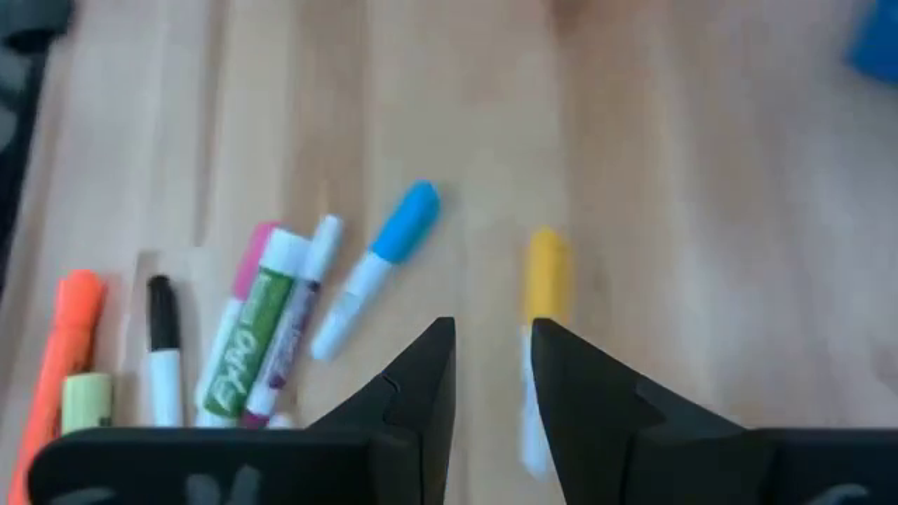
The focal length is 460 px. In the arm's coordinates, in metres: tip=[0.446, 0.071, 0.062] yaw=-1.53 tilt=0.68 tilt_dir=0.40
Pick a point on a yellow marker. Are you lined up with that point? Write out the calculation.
Yellow marker: at (546, 278)
Spot straight below the gripper: (528, 350)
Gap right in the picture ≈ 0.009 m
Gap up in the picture ≈ 0.026 m
Picture right, in the arm's axes = (cos(yaw), sin(yaw)) = (cos(-1.53), sin(-1.53)) = (0.041, -0.999)
Picture up, in the arm's axes = (-sin(yaw), cos(yaw)) = (0.999, 0.041)
Move = gap right × picture right + gap up × picture up = 0.009 × (0.041, -0.999) + 0.026 × (0.999, 0.041) = (0.026, -0.008) m
New position = tip + move = (0.446, 0.071) + (0.026, -0.008) = (0.472, 0.063) m
Length of the move = √(0.026² + (-0.008)²) = 0.027 m
Lined up (within 0.02 m)? 0.027 ≥ 0.02, so no
